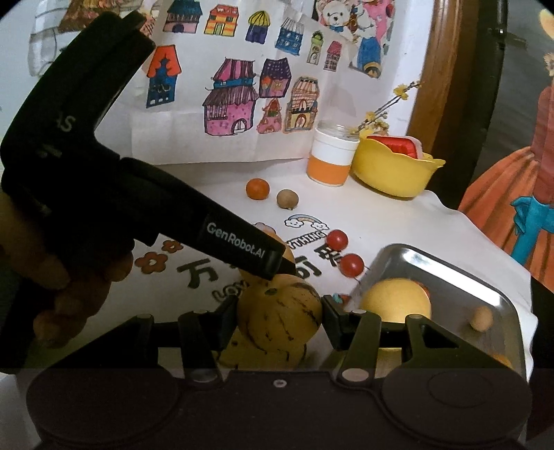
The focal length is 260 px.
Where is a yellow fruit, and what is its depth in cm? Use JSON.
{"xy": [279, 311], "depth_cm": 11.5}
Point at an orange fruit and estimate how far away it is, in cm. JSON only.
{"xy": [256, 188], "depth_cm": 35.1}
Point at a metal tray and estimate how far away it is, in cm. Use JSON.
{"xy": [456, 293], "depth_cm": 25.5}
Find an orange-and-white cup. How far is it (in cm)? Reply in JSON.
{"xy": [335, 144], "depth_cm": 41.0}
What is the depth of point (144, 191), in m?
0.076
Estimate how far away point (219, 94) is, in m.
0.296
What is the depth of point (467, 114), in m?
0.563
